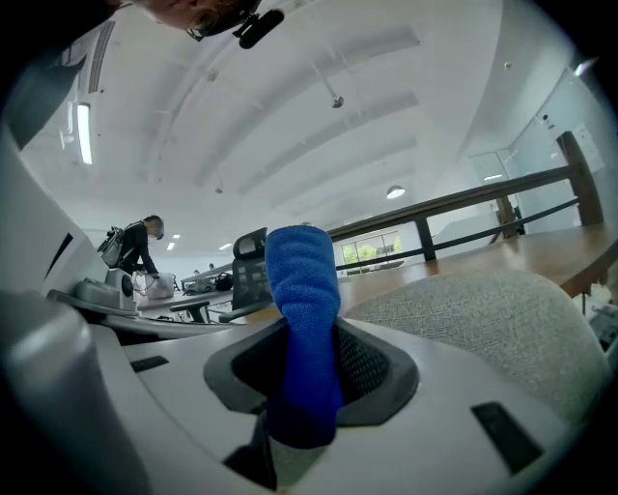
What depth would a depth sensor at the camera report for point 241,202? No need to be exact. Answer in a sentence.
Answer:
Its depth is about 15 ft.
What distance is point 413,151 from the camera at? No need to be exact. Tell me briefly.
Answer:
Roughly 11 ft from the viewpoint.
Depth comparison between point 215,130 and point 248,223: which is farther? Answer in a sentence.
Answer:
Point 248,223 sits farther back.
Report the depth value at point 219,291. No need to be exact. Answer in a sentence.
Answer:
It's roughly 4 ft from the lens.
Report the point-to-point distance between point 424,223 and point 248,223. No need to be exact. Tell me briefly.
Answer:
Close to 20 ft.
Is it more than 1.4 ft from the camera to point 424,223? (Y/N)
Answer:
Y
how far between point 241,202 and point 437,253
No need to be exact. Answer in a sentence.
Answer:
I get 17 ft.
